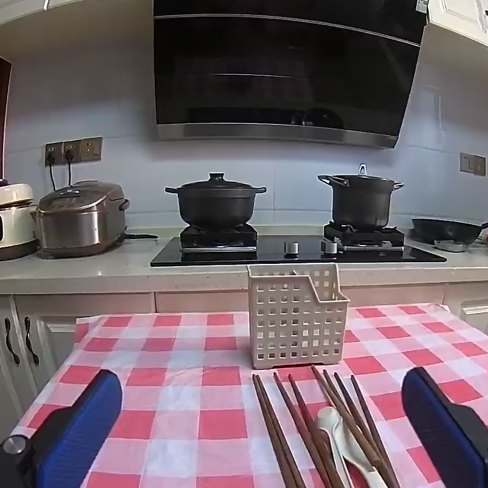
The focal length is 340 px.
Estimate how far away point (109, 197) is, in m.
0.925
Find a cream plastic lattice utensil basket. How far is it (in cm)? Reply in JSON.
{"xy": [297, 320], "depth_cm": 49.4}
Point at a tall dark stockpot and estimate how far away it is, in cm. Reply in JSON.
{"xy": [360, 201], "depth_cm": 97.1}
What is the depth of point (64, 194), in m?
0.855
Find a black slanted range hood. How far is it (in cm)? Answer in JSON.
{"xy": [286, 52], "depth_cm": 92.7}
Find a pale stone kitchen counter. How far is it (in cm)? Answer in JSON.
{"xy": [87, 270], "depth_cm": 73.9}
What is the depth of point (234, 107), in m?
1.052
